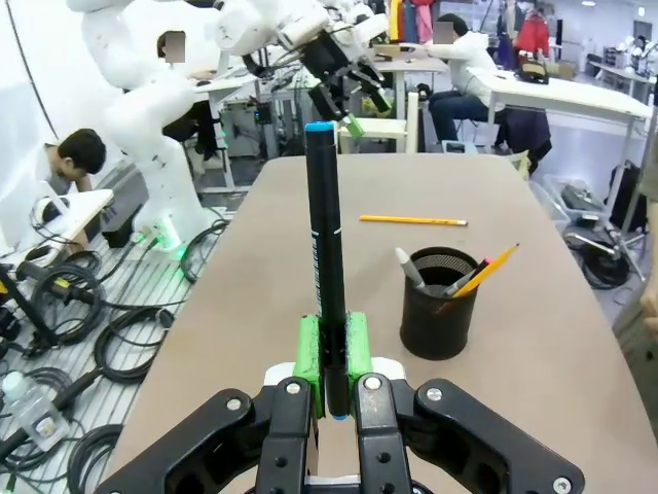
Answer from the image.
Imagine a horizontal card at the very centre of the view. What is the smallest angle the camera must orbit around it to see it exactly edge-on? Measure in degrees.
about 36°

